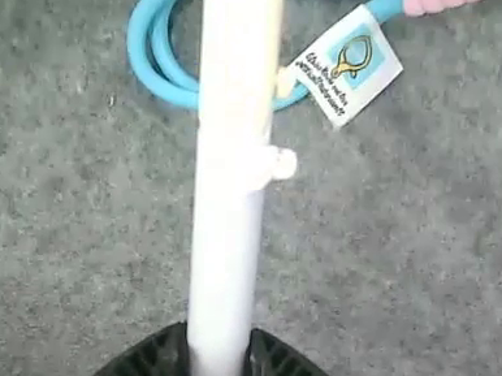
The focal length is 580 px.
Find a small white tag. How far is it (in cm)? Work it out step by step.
Position in the image: (351, 63)
Edges: (312, 96), (386, 38)
Apparent size = sqrt((386 - 312)^2 + (96 - 38)^2) = 94 px
Physical size: about 3.0 cm
Distance from the camera = focal length * physical size / apparent size = 580 * 3.0 / 94 = 18.5 cm
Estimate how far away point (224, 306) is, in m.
0.112
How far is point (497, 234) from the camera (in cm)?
21.3
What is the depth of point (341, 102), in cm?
19.3
